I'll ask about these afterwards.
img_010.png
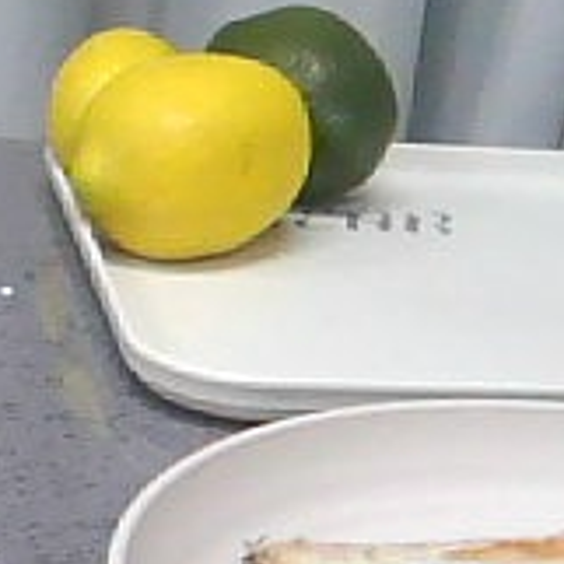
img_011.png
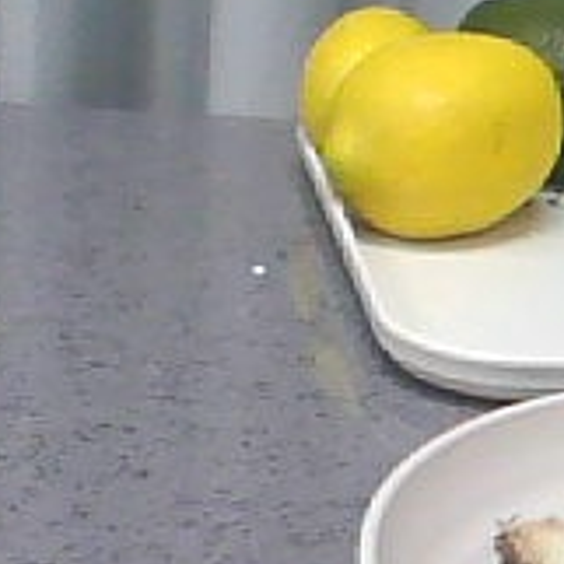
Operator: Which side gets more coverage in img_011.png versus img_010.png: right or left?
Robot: left
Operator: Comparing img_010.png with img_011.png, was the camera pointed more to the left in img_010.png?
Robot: no
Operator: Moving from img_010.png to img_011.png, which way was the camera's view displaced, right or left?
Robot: left
